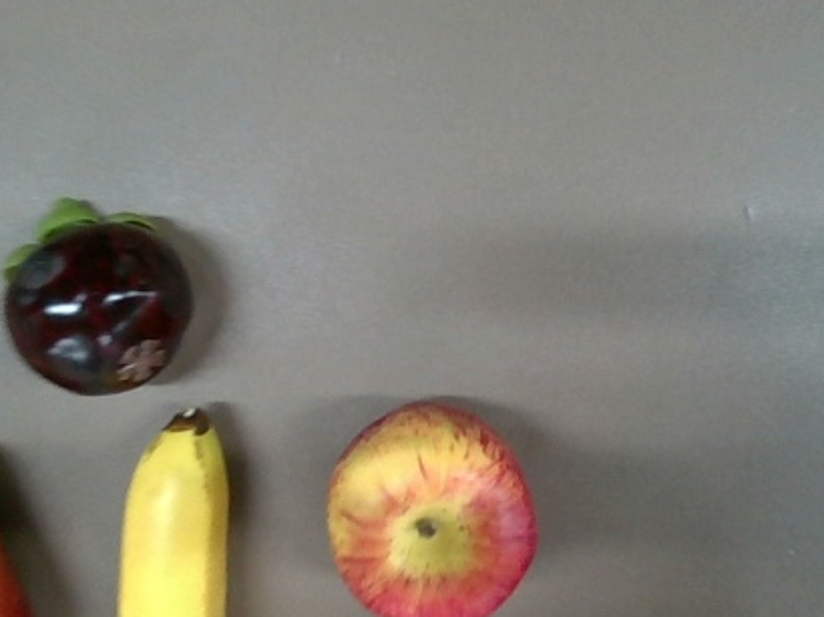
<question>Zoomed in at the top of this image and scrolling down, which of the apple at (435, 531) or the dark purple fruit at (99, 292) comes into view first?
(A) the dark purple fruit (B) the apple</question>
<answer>A</answer>
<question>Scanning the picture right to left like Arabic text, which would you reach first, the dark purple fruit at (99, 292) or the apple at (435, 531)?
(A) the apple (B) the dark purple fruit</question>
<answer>A</answer>
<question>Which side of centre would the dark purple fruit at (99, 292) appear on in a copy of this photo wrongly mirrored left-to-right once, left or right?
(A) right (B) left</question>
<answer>A</answer>
